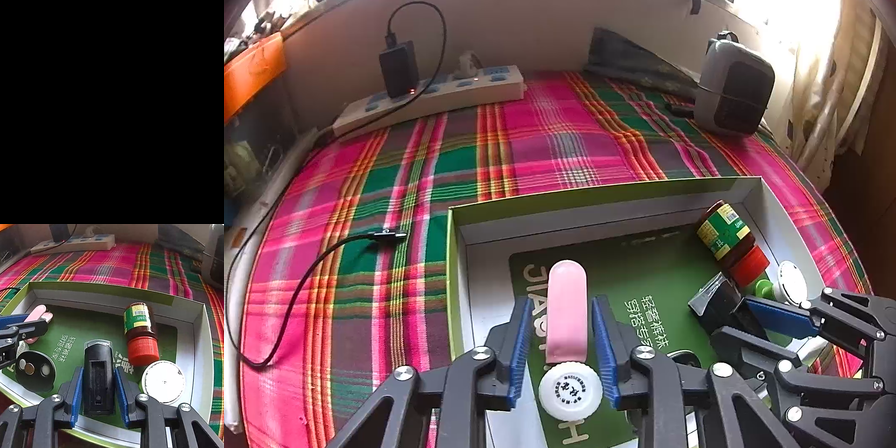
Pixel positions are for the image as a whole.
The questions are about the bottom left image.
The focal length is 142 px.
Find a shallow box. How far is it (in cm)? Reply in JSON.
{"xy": [199, 328], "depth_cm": 12.4}
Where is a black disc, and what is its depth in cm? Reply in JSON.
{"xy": [35, 371], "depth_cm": 11.9}
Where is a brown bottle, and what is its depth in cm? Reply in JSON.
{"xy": [141, 333], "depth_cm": 11.5}
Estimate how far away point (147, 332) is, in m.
0.115
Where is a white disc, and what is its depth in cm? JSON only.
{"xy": [164, 382], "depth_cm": 8.8}
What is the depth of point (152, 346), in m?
0.110
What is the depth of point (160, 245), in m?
0.310
